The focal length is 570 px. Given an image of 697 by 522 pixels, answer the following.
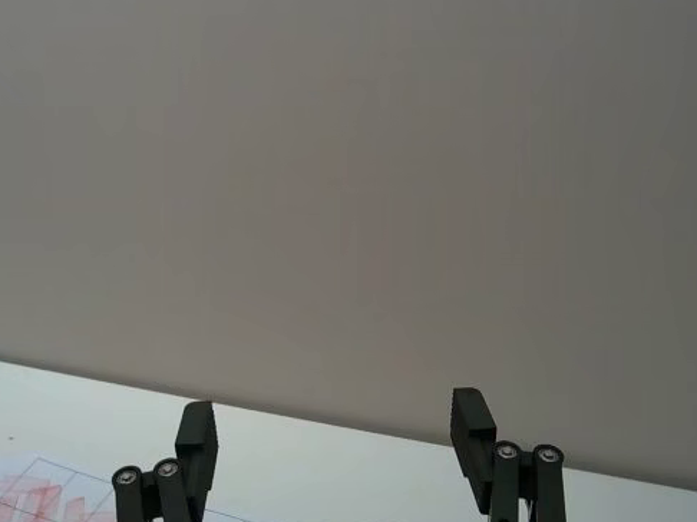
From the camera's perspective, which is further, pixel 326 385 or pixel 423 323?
pixel 326 385

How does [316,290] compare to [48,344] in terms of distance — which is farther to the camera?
[48,344]

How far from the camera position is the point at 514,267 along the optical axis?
37.7 cm

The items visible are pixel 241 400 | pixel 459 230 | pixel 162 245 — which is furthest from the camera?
pixel 241 400

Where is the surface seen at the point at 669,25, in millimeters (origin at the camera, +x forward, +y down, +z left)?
(302, -123, -166)

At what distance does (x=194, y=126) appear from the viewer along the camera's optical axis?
38.6 cm

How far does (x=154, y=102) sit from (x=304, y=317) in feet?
0.621

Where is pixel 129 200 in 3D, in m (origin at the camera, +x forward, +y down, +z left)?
(0.423, -0.047, 0.167)

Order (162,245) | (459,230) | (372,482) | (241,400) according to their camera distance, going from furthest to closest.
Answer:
(241,400), (162,245), (372,482), (459,230)

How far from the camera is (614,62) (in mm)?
314

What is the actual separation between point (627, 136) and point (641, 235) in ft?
0.204

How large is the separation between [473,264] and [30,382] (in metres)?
0.388

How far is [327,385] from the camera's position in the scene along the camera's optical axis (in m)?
0.451

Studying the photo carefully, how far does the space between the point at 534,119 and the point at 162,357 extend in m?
0.346

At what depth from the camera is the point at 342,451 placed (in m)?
0.427

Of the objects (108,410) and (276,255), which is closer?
(276,255)

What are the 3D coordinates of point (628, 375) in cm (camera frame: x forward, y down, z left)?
(39.0, 7.7, -18.9)

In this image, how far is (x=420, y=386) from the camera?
432mm

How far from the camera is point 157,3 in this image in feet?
1.168

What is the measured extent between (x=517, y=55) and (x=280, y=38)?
141 millimetres

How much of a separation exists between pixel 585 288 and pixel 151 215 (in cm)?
31.3

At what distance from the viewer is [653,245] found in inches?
13.81

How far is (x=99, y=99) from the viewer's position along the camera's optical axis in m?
0.393
